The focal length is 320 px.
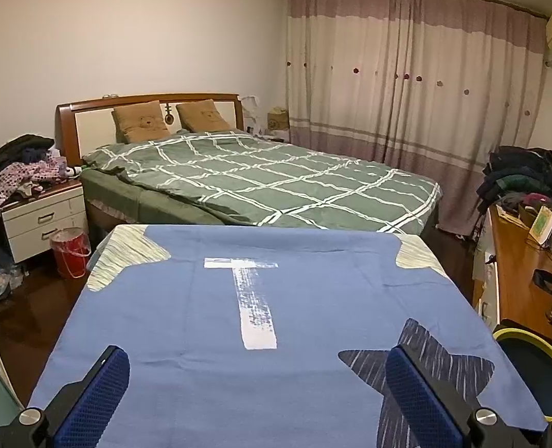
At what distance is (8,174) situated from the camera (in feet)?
4.379

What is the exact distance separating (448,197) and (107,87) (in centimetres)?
309.6

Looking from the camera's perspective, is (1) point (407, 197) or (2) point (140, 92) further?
(2) point (140, 92)

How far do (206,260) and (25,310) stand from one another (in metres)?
1.552

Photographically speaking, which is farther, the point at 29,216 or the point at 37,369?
the point at 29,216

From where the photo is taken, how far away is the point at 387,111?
9.626 feet

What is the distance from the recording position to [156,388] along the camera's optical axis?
262mm

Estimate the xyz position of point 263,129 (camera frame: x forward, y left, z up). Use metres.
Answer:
(3.677, 0.135, 1.139)

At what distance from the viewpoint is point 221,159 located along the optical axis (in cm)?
212.3

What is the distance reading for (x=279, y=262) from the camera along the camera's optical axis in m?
0.509

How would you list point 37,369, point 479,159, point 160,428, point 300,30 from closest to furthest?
point 160,428 < point 37,369 < point 479,159 < point 300,30

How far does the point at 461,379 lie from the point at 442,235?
2854 millimetres

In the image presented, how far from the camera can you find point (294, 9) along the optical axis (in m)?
3.128

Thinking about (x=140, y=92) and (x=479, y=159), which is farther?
(x=479, y=159)

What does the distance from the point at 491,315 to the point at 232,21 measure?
10.756 ft

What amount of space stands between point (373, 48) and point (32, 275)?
140.53 inches

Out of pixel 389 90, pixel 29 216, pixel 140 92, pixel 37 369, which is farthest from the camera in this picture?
pixel 389 90

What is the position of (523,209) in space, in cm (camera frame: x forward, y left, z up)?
(156.1, -157.6, 15.3)

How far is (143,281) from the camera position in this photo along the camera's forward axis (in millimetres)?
427

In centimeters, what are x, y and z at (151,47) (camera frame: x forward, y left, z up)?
(221.4, 99.4, 152.0)

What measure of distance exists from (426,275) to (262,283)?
0.969 feet

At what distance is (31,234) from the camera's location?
148.7 cm

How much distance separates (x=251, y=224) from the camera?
1123mm
